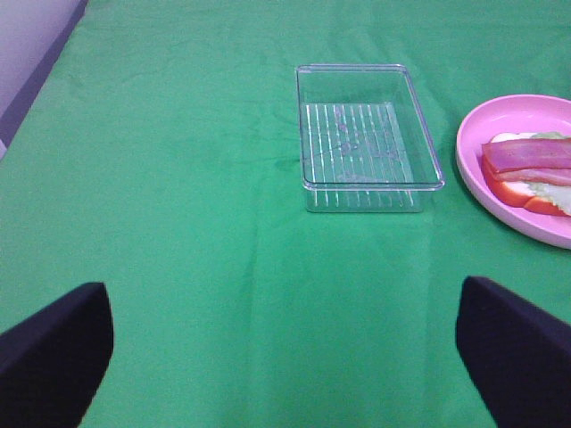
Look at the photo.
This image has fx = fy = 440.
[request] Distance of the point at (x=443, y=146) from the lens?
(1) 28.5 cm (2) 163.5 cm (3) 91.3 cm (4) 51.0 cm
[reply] 4
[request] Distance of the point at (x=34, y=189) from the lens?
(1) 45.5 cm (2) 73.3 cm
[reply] 1
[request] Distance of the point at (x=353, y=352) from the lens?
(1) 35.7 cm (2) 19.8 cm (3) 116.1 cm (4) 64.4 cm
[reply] 1
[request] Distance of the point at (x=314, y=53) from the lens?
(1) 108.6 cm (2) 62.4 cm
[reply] 2
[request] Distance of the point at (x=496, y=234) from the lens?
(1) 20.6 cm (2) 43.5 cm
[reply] 2
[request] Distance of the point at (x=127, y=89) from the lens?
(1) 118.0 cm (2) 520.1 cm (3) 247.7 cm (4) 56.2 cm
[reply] 4
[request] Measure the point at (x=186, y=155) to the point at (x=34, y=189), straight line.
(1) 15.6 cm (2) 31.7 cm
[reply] 1
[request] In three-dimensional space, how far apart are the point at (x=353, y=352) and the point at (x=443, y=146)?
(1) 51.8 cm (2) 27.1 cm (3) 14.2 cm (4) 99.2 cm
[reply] 2
